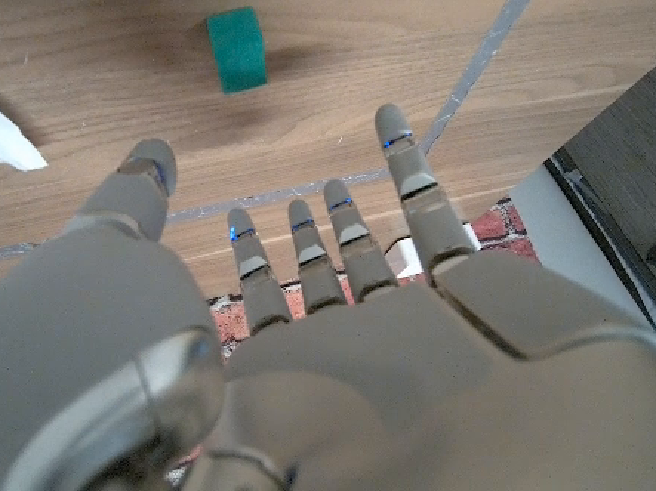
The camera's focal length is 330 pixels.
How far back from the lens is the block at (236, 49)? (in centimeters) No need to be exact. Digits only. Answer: 16
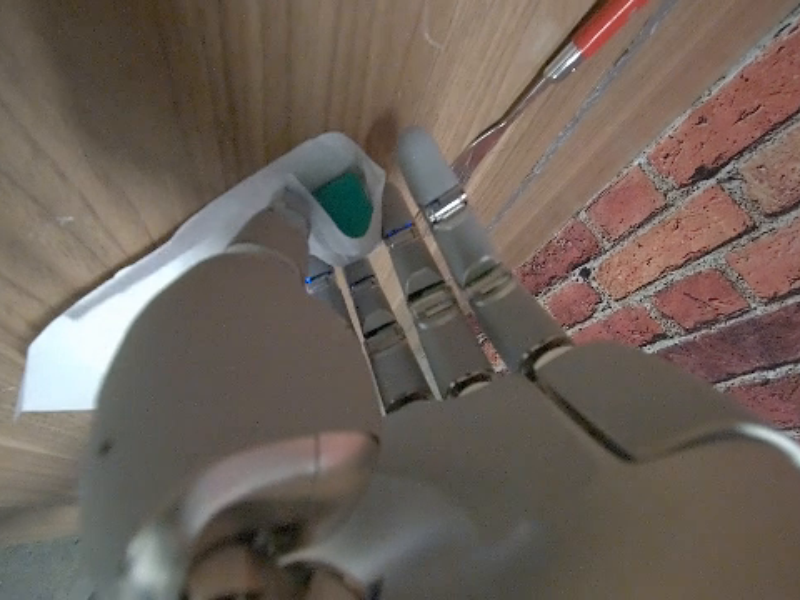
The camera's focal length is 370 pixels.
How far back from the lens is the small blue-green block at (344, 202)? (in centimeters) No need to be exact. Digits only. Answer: 13
